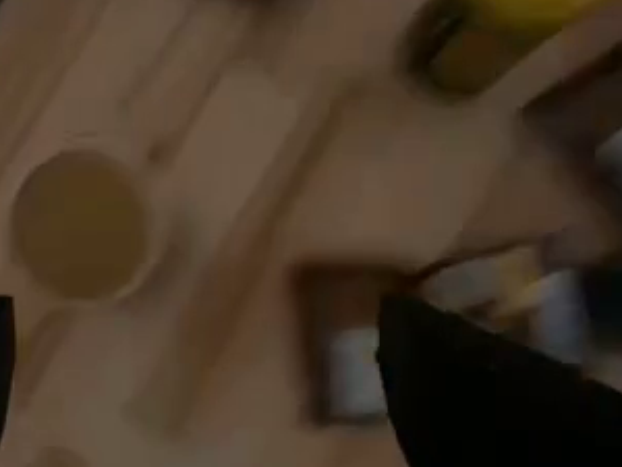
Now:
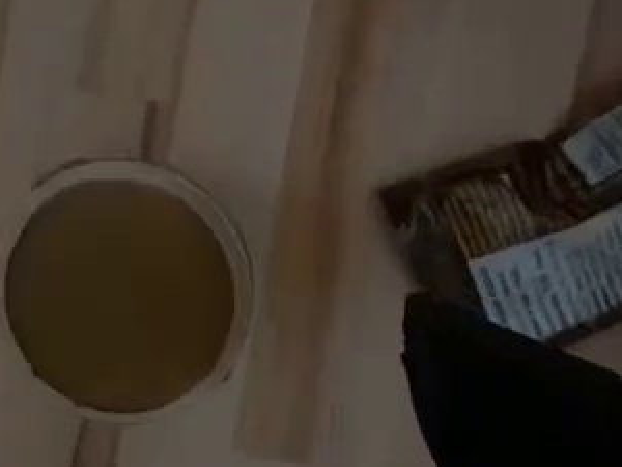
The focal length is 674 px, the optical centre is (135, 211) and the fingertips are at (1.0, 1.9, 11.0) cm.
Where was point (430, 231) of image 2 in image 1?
[315, 305]
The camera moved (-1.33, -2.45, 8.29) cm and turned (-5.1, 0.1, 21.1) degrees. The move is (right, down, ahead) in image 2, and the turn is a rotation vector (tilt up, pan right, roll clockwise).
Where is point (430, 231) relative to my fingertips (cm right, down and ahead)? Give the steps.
In image 1: (315, 305)
Lens distortion: small
Corrected for the turn = (315, 305) rotated by (5.1, -0.1, -21.1) degrees = (324, 175)
Parallax in x = 324 - 430 = -106 px
Pixels from centre = 324 - 135 = 189 px
Depth = (focal length * move right - pixels from centre * move ahead) / parallax = (674 * (-1.33) - 189 * 8.29) / (-106) = (-896.42 - 1566.81) / (-106) = -2463.23 / (-106) = 23.2 cm
Right of the camera = (x - centre x) * depth / focal length = (430 - 135) * 23.2 / 674 = 10.2 cm
Down from the camera = (y - centre y) * depth / focal length = (231 - 211) * 23.2 / 674 = 0.7 cm
From the fingertips = (right, down, depth) - fingertips = (10.2, 0.7, 23.2) - (1.0, 1.9, 11.0) = (9.2, -1.2, 12.2) cm
Between the fingers? no
